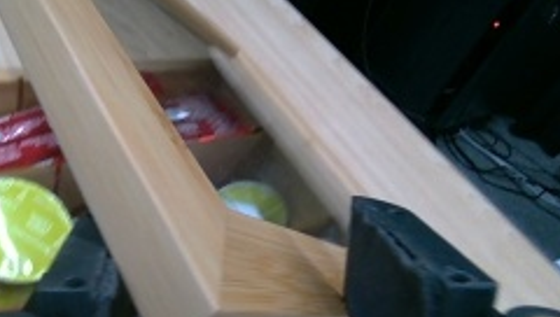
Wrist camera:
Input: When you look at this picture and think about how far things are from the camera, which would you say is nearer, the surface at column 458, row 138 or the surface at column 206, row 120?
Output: surface at column 206, row 120
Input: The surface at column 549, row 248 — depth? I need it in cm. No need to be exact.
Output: 171
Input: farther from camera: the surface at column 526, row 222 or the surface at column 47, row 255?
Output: surface at column 526, row 222
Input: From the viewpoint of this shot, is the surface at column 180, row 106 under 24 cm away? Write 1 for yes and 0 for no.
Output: 0
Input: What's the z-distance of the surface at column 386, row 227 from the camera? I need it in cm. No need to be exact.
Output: 9
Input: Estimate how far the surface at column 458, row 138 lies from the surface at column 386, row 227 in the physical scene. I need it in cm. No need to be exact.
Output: 200
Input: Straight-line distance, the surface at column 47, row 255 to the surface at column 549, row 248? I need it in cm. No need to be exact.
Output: 178
